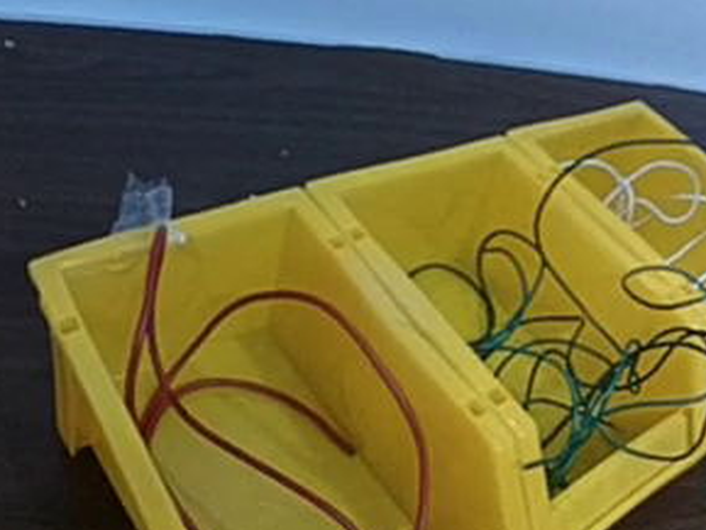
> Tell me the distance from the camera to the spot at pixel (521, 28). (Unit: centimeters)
63.7
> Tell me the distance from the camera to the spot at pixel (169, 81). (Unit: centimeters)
51.2
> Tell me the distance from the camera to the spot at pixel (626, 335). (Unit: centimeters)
35.6
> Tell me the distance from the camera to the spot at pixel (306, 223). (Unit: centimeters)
32.8
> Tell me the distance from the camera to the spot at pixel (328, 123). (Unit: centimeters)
51.6
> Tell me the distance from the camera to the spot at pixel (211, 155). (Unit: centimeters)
46.9
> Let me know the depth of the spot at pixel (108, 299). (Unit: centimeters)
29.7
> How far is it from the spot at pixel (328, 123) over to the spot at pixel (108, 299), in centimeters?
25.4
